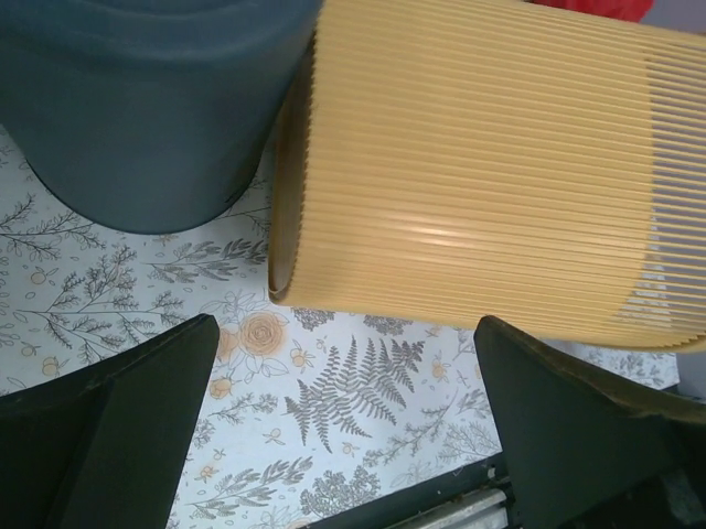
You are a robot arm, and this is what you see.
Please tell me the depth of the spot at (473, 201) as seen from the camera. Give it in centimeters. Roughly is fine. 22 cm.
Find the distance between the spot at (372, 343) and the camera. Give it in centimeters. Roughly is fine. 43 cm.
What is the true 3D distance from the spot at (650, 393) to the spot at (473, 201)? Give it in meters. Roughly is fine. 0.15 m.
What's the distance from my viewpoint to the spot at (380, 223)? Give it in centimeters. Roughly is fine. 22 cm.
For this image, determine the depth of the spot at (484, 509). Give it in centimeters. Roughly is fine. 48 cm.
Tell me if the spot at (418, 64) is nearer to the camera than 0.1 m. No.
